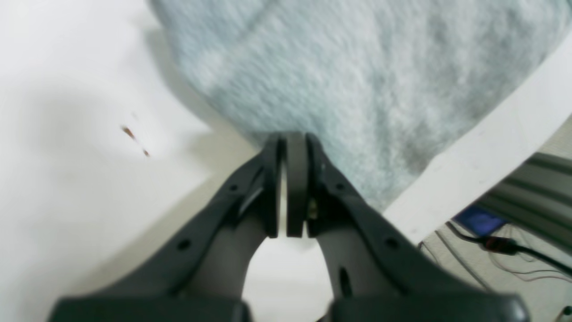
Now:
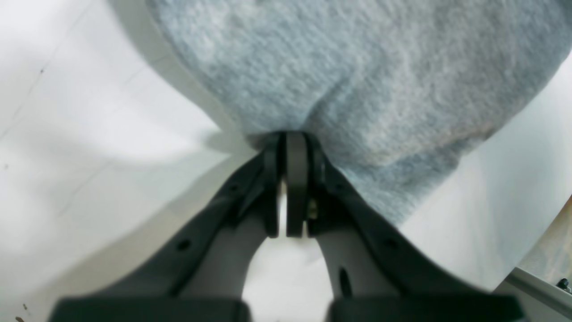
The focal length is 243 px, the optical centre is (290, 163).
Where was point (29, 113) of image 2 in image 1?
out of view
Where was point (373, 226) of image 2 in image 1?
on the gripper
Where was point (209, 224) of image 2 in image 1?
on the gripper
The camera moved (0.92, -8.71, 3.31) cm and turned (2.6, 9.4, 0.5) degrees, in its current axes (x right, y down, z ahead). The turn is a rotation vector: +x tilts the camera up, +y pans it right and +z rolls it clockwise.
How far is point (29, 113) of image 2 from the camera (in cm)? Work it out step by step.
Same point in image 1: out of view, so can't triangulate
Estimated depth ≈ 8.9 cm
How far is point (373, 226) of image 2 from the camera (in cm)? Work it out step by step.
Same point in image 1: it moves with the camera, so can't triangulate
Estimated depth ≈ 6.8 cm
